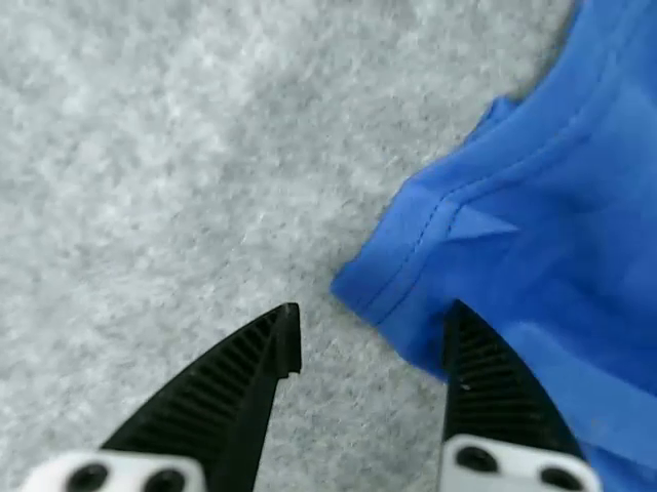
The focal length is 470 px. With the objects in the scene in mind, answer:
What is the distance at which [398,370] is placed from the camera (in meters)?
0.15

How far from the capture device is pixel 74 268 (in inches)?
5.34

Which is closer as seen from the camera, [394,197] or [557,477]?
[557,477]

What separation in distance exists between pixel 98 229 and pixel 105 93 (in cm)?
3.7

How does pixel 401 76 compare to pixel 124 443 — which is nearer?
pixel 124 443

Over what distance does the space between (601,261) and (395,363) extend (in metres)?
0.07

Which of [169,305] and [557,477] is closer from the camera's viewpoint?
[557,477]

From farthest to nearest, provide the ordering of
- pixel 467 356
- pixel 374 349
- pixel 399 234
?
pixel 374 349 > pixel 399 234 > pixel 467 356

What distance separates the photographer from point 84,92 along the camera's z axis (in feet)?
0.39

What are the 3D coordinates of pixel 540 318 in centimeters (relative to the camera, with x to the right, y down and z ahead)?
(6.7, 2.3, 14.0)

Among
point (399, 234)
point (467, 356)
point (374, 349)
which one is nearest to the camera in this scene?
point (467, 356)

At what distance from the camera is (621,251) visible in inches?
5.05

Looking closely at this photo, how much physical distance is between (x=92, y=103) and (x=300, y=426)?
11.9 centimetres

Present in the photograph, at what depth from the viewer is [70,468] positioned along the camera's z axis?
7.3 centimetres

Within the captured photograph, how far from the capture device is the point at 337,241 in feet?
0.44

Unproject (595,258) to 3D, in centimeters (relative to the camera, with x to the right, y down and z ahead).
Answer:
(7.8, 0.5, 13.2)

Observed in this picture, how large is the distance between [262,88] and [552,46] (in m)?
0.07

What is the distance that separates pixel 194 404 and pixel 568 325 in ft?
0.36

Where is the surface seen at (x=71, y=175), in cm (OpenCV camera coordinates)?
(-6.6, -1.7, 12.6)

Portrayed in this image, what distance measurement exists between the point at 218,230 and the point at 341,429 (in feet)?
0.27

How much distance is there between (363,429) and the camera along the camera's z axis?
0.16 m

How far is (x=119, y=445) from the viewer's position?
0.08m

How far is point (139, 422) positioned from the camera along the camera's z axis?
8.7cm
